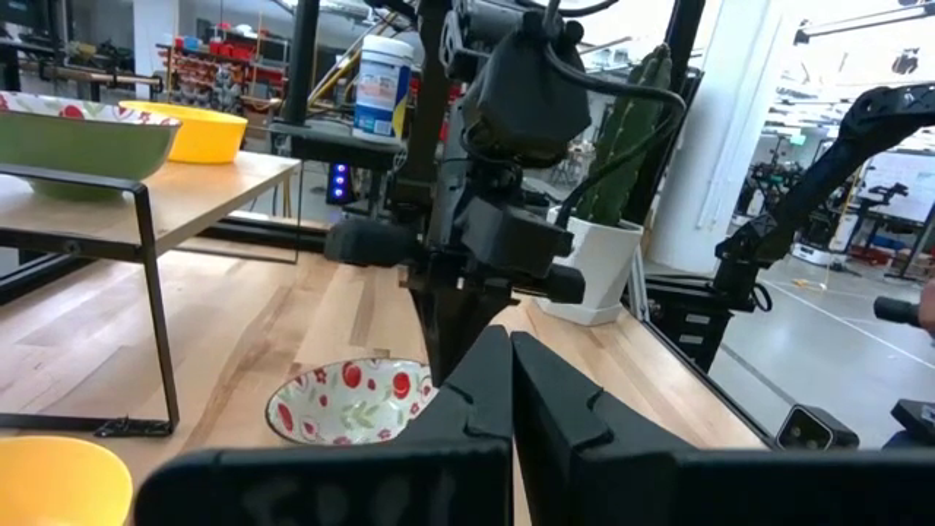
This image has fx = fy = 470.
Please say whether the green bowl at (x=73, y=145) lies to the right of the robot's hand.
no
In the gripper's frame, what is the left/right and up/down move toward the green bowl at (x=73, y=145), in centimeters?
left 28.1, then up 2.5
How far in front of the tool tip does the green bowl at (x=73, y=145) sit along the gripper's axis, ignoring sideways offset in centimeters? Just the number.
22.9
